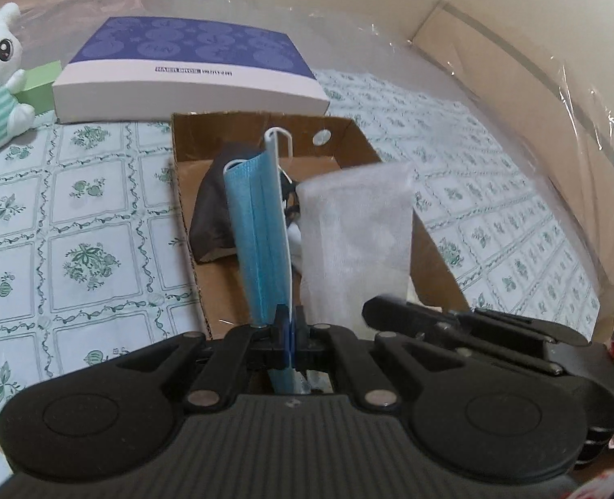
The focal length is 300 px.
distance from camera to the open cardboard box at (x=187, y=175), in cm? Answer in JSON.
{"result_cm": 28.5}
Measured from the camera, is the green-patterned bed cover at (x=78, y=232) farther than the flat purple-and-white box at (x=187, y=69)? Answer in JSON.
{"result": false}
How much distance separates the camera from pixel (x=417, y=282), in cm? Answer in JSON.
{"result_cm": 29.0}
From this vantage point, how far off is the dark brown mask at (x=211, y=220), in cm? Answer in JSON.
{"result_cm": 23.8}
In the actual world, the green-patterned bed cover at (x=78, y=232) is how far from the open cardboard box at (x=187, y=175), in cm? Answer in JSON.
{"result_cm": 12.5}
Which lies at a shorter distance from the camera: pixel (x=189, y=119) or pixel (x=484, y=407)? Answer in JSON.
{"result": "pixel (x=484, y=407)"}
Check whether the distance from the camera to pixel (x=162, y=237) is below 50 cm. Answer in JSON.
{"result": true}
